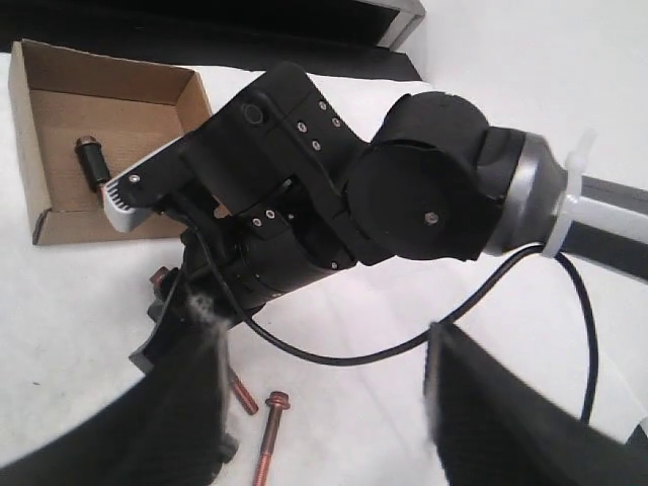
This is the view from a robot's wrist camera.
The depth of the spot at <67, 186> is 40.5 cm.
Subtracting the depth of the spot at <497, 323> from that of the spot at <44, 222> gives -25.6 cm.
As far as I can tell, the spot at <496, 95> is 72.8 cm from the camera.
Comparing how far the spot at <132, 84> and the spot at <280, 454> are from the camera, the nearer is the spot at <280, 454>.
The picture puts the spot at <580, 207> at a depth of 22.2 cm.
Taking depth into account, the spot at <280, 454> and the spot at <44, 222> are 24.3 cm apart.
